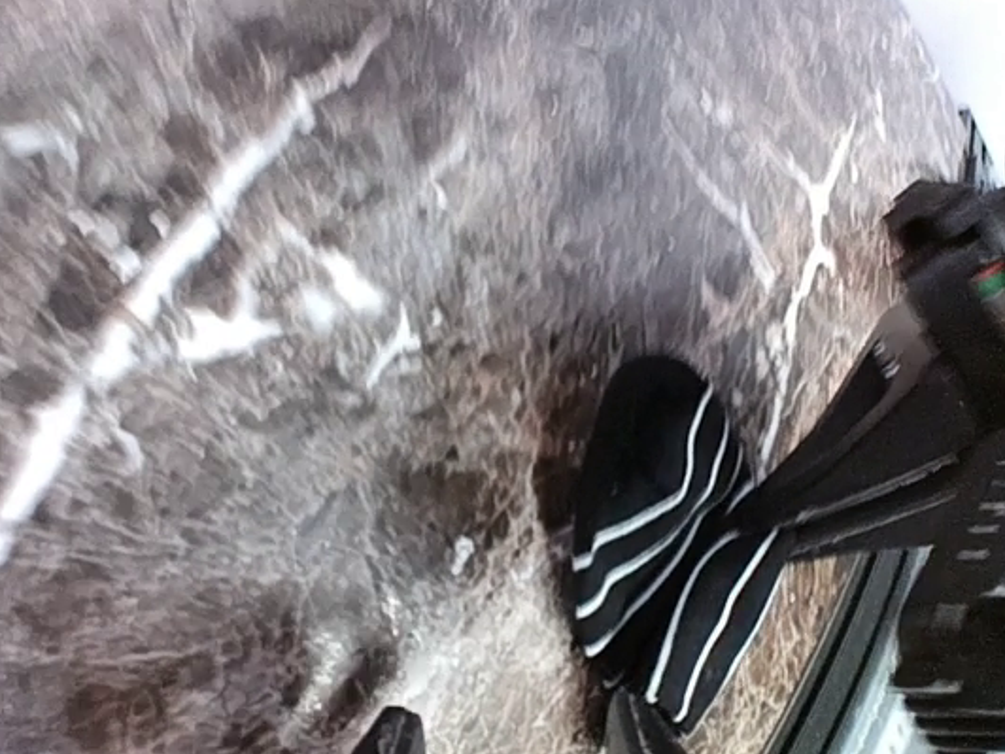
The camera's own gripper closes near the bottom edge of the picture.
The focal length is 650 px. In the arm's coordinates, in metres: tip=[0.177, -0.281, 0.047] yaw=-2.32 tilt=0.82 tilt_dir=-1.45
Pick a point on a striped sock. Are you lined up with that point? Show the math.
Striped sock: at (660, 516)
Spot straight below the gripper: (401, 671)
Error right in the picture ≈ 0.070 m
Error up in the picture ≈ 0.029 m
Picture right, in the arm's axes = (cos(yaw), sin(yaw)) = (cos(-2.32), sin(-2.32)) = (-0.681, -0.732)
Picture up, in the arm's axes = (-sin(yaw), cos(yaw)) = (0.732, -0.681)
Move = error right · picture right + error up · picture up = 0.070 · (-0.681, -0.732) + 0.029 · (0.732, -0.681) = (-0.026, -0.071) m
New position = tip + move = (0.177, -0.281) + (-0.026, -0.071) = (0.151, -0.352) m
Length of the move = √((-0.026)² + (-0.071)²) = 0.076 m
Lined up (within 0.02 m)? 0.076 ≥ 0.02, so no
